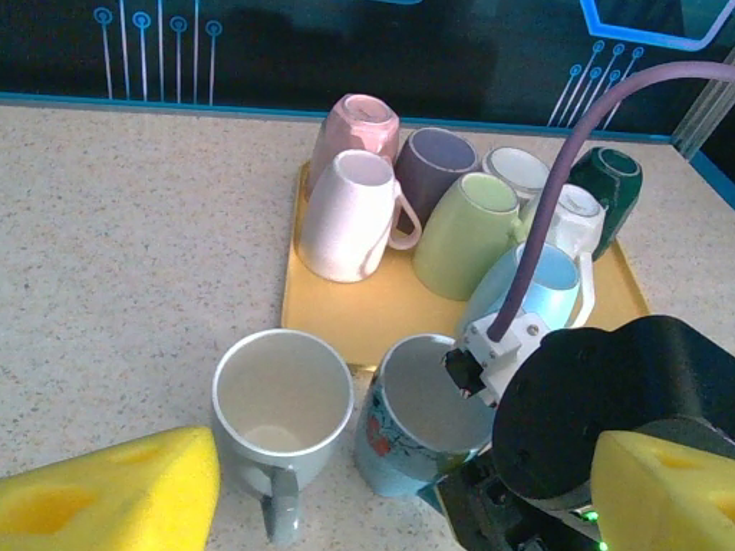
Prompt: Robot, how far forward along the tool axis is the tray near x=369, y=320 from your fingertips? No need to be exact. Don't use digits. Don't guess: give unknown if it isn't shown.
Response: thirty-five centimetres

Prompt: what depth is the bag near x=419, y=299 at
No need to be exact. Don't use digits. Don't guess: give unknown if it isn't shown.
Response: unknown

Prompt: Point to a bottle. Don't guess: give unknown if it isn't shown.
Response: unknown

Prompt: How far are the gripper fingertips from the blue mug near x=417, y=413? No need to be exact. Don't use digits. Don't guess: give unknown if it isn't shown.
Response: twenty-five centimetres

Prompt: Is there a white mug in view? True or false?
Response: true

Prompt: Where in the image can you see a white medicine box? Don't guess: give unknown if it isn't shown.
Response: unknown

